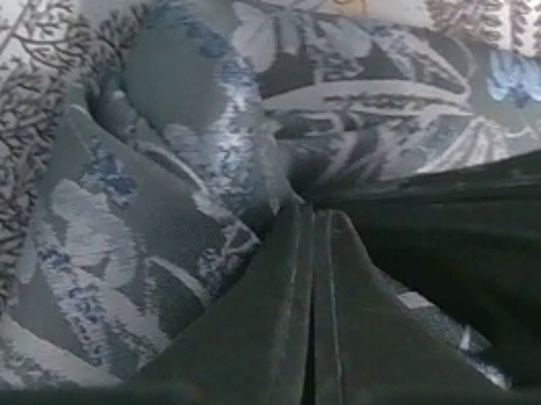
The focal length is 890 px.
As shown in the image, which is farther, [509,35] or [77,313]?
[509,35]

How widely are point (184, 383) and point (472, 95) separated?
0.453 ft

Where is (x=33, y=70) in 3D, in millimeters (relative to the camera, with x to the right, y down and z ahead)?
(-35, -20, 132)

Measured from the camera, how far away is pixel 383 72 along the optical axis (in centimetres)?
18.1

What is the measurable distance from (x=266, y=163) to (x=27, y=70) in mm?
38

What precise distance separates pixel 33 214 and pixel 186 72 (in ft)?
0.10

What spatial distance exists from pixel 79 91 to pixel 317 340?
6.7cm

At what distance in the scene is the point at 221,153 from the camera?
132 mm

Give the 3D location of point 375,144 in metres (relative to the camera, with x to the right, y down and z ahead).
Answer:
(0.022, -0.012, 0.179)

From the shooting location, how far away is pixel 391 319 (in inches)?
3.78

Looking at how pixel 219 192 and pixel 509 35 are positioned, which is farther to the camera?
pixel 509 35

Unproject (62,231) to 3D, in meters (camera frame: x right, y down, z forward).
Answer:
(-0.029, 0.004, 0.130)

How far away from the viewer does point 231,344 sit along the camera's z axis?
0.295ft

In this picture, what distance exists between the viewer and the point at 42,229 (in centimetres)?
13.0

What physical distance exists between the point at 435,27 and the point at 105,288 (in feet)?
0.36

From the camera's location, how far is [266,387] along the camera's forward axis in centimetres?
7.8

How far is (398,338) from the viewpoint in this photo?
0.297ft

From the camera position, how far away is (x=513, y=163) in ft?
0.50

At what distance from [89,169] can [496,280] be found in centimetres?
6.8

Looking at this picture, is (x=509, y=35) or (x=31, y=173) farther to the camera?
(x=509, y=35)

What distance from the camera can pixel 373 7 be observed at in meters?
0.19
